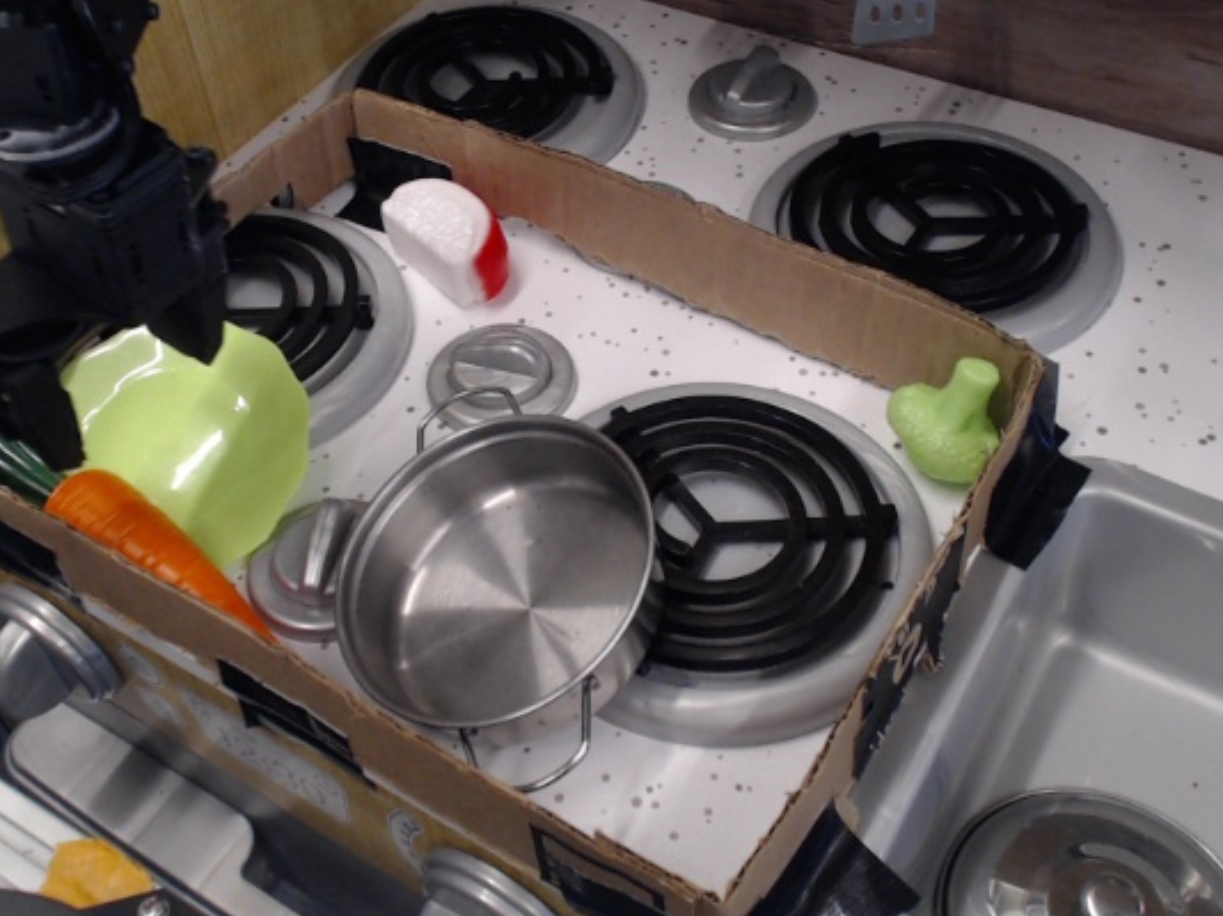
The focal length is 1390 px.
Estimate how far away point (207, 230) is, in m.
0.413
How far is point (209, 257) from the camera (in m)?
0.416
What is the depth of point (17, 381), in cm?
37.1
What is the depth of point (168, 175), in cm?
35.2
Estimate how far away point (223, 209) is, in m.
0.427
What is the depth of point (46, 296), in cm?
37.0
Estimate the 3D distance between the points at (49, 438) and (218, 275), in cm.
7.0
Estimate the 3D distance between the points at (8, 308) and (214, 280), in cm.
7.0
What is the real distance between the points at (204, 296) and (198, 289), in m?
0.004
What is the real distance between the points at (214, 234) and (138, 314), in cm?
5.4
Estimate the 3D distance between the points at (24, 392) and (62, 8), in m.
0.106
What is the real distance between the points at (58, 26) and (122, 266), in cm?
6.1
